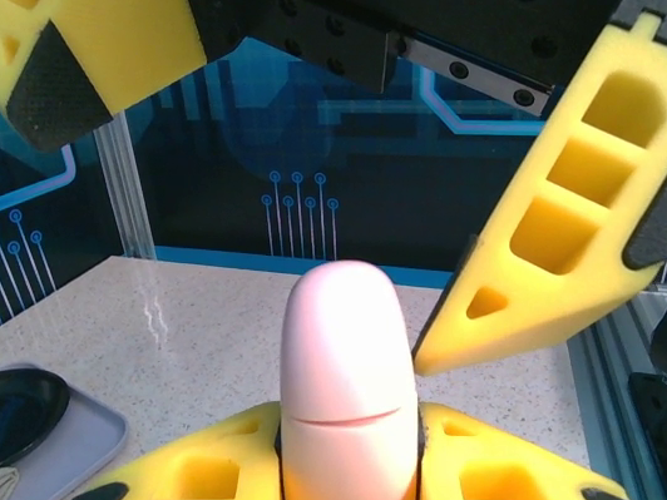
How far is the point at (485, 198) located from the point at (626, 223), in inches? 24.5
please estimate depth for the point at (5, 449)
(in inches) 16.9
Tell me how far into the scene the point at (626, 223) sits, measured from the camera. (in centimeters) 7.1
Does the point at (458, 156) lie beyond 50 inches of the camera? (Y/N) N
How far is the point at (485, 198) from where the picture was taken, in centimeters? 66.8
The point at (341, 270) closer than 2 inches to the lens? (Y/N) N
